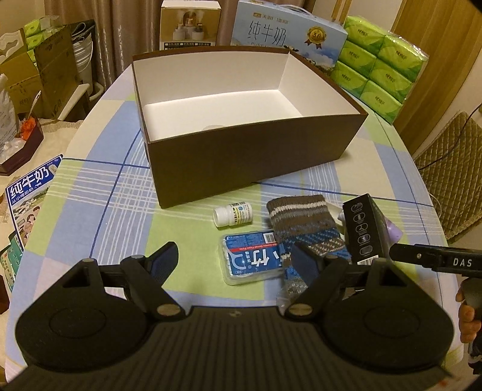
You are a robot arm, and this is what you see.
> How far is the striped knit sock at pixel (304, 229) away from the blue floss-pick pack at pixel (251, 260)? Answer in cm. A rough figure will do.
Approximately 7 centimeters.
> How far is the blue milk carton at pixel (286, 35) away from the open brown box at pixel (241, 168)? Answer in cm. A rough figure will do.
Approximately 39 centimeters.
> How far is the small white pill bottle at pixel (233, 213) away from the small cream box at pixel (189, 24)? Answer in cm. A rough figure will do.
Approximately 42 centimeters.
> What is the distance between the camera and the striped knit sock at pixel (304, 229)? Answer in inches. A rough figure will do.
It's 10 inches away.
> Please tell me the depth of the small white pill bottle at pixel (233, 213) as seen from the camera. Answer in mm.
Approximately 276 millimeters.
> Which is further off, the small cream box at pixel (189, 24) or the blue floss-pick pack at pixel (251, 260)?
My answer is the small cream box.
